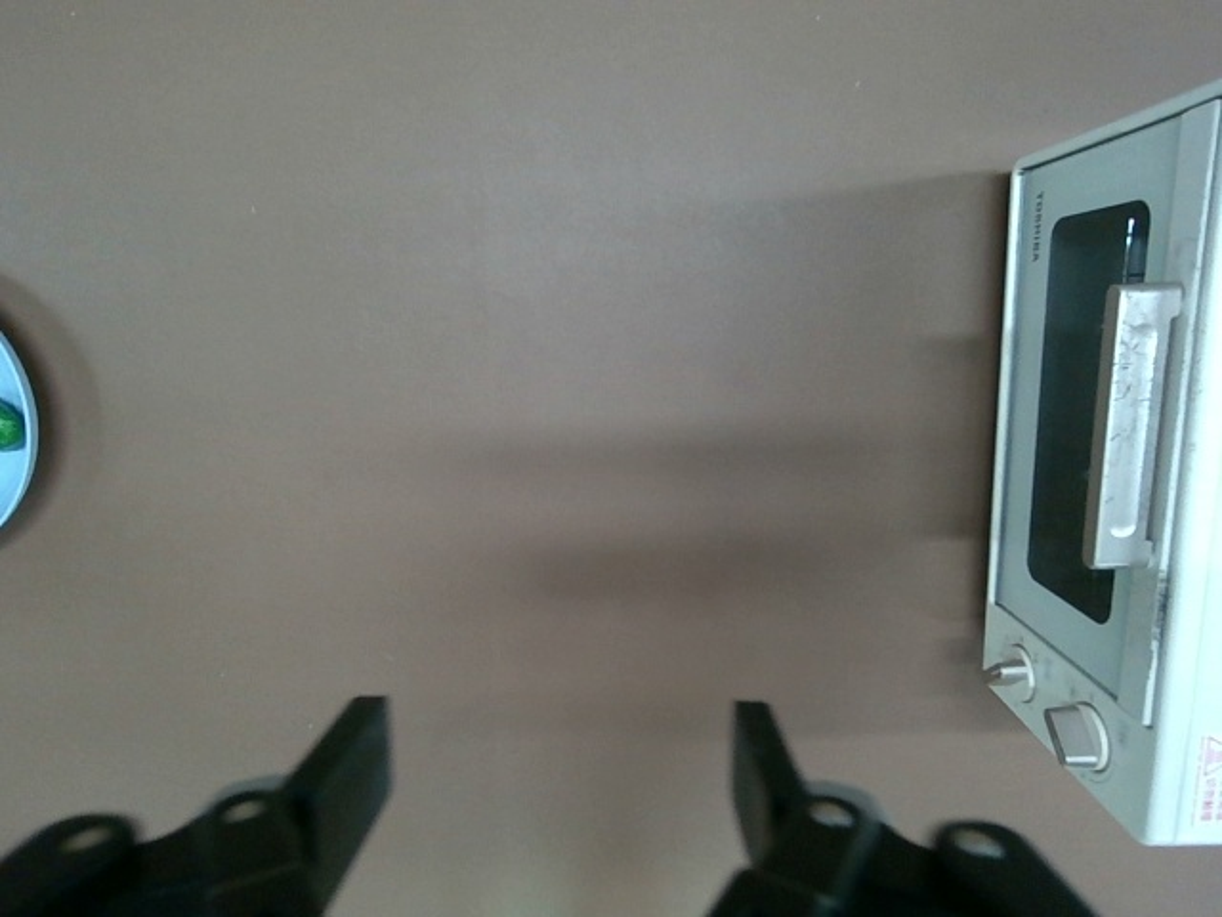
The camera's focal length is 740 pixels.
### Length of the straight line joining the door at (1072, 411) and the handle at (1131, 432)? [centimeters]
8.7 cm.

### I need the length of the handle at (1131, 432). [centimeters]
13.4 cm.

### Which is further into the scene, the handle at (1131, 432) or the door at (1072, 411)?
The door.

